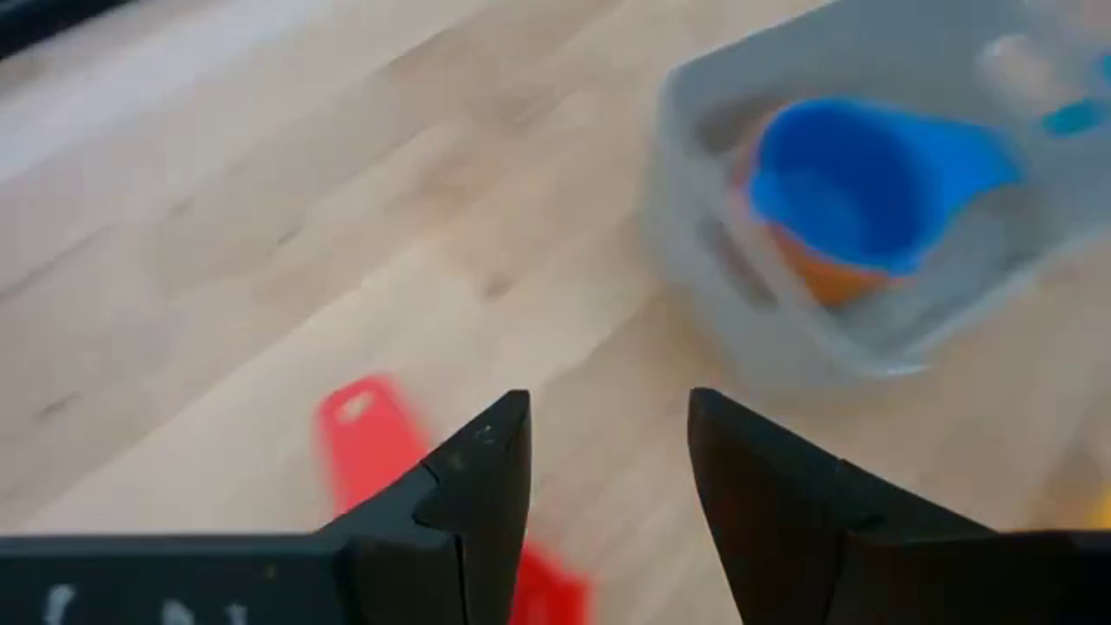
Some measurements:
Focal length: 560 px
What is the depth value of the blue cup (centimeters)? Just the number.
24.4

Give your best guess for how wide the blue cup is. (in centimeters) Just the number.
9.0

